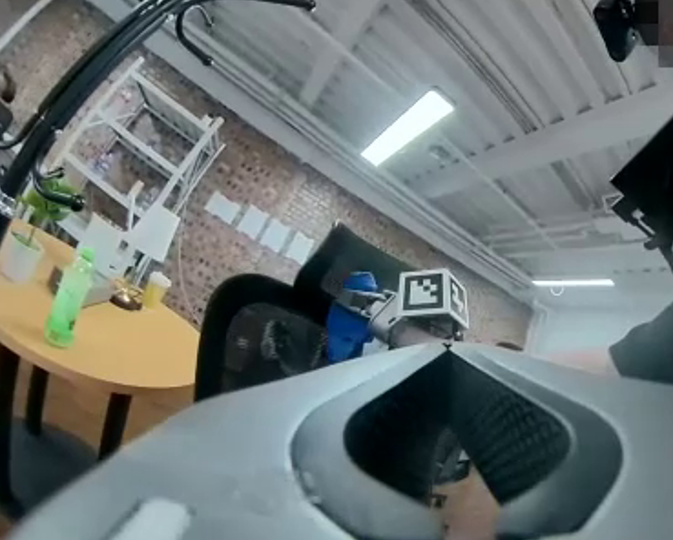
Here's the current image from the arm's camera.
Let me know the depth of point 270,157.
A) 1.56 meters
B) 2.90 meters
B
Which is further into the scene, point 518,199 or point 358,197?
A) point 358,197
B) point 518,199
A
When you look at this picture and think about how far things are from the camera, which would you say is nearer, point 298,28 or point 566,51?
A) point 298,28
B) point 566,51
B
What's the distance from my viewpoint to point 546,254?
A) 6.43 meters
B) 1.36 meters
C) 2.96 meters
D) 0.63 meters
C
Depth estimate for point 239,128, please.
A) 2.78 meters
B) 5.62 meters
A
